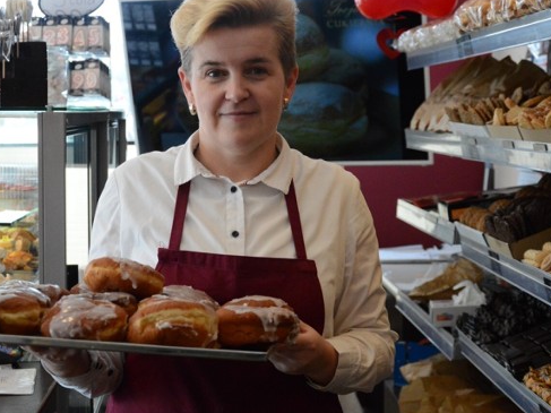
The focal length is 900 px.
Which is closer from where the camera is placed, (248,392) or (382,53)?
(248,392)

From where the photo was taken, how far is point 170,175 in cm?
196

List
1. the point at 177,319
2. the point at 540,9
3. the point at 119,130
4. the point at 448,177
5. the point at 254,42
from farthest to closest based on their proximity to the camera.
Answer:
1. the point at 448,177
2. the point at 119,130
3. the point at 540,9
4. the point at 254,42
5. the point at 177,319

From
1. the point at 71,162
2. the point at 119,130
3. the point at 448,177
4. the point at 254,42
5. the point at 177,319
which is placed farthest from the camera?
the point at 448,177

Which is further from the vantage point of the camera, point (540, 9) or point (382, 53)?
point (382, 53)

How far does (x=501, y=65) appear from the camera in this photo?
3660mm

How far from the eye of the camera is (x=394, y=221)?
569 centimetres

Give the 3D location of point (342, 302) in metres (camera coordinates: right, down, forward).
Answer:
(0.15, 0.21, 1.97)

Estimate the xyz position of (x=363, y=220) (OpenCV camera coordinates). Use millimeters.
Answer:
(195, 30, 1994)

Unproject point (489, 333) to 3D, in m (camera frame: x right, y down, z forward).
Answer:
(0.72, 0.42, 3.03)

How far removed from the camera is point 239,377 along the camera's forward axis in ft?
6.05

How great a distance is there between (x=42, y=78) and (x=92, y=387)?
1.35 meters

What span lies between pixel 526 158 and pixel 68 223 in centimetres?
159

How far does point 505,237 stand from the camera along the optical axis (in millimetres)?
2754

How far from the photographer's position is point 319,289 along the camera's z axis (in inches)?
74.0

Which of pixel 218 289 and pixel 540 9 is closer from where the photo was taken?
pixel 218 289

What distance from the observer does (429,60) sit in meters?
3.50

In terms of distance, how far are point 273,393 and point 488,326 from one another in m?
1.42

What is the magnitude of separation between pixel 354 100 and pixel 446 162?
4.95 feet

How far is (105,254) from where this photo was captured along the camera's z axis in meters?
1.94

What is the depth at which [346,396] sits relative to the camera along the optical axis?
4.15 meters

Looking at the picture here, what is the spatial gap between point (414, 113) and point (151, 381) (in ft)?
8.36

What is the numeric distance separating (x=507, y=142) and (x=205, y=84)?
1.20 m
